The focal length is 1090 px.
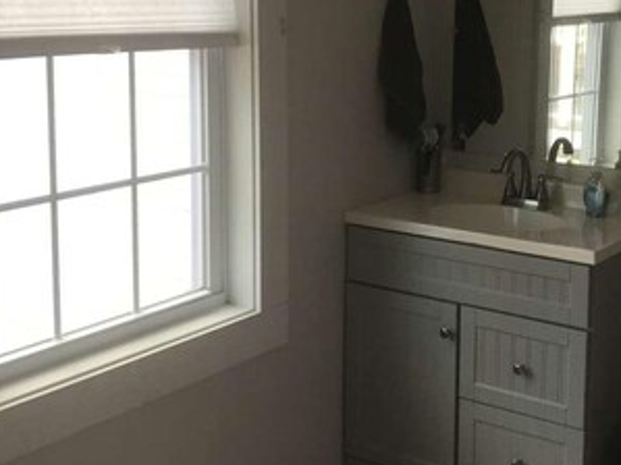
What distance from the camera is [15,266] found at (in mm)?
2344

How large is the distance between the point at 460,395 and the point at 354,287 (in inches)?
16.8

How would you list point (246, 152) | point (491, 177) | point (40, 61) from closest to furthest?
1. point (40, 61)
2. point (246, 152)
3. point (491, 177)

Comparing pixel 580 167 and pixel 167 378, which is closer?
pixel 167 378

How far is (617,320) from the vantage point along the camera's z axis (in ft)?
9.27

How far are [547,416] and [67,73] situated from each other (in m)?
1.46

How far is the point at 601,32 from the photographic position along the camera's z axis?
2985mm

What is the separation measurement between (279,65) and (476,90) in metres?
0.78

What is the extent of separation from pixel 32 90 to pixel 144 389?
2.38 ft

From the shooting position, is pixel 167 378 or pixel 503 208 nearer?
pixel 167 378

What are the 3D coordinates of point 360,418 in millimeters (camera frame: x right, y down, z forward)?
(147, 533, 3202)

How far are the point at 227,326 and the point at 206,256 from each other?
19cm

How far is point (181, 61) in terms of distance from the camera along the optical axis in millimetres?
2629

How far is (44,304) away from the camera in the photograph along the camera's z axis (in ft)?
7.95

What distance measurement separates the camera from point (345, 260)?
3123mm

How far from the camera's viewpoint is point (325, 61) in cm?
292

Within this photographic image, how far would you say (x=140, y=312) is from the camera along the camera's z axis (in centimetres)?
264

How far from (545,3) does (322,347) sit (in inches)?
46.2

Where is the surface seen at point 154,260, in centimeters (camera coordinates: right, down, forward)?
(-37, 6, 267)

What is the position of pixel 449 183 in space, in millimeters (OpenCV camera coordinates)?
(432, -151, 3365)

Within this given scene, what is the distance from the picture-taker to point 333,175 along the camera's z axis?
3.03 m

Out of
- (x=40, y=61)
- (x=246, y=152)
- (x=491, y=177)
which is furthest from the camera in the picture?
(x=491, y=177)
